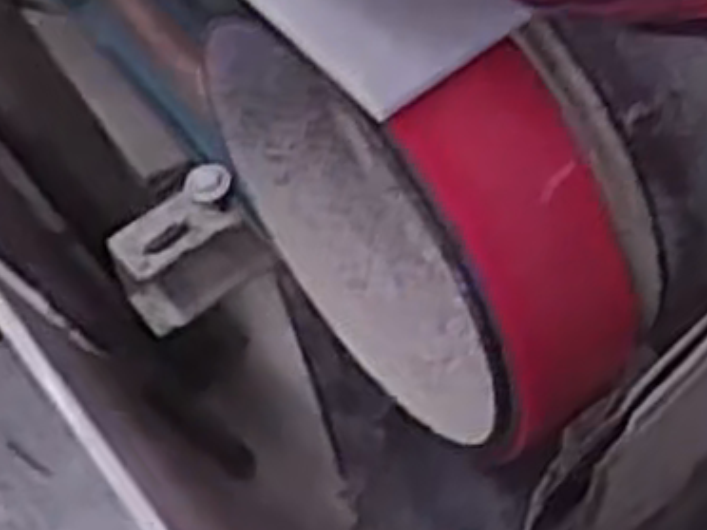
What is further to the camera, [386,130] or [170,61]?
[170,61]

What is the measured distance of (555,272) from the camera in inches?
28.45

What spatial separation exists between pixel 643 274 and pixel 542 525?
156 mm

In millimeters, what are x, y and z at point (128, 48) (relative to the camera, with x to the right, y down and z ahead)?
(-160, -154, 1046)

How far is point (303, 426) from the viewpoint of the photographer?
144.3cm

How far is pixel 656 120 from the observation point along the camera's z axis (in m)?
0.690

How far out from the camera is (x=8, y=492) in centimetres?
138.2

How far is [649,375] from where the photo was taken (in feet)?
2.451

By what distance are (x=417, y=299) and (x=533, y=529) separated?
18.0cm

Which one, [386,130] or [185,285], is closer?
[386,130]

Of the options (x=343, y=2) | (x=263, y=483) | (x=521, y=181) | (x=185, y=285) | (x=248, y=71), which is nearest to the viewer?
(x=343, y=2)

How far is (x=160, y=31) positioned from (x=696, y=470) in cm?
47.2

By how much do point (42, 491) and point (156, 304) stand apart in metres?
0.431

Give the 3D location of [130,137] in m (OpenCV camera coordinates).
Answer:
(-0.219, -0.125, 1.438)

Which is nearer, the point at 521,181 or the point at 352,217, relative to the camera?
the point at 521,181

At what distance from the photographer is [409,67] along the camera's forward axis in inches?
25.06

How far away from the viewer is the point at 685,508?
962 millimetres

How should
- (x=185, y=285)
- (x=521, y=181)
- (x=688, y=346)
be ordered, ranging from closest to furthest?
(x=521, y=181) → (x=688, y=346) → (x=185, y=285)

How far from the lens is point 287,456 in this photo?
56.34 inches

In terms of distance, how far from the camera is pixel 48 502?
4.513ft

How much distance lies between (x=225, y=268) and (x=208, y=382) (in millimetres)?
365

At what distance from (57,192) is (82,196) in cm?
2.2

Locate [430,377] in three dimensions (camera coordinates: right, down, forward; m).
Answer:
(0.045, 0.065, 0.860)
